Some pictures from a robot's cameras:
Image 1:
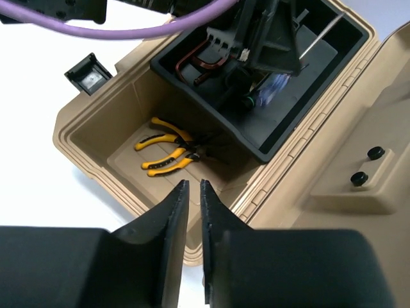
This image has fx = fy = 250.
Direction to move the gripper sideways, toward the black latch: left.
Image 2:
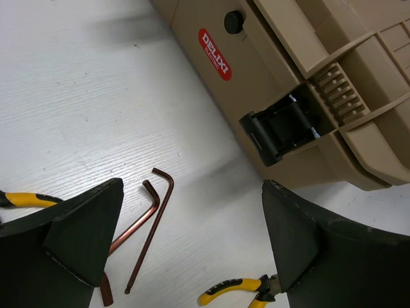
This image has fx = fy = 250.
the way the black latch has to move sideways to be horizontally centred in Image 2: left.
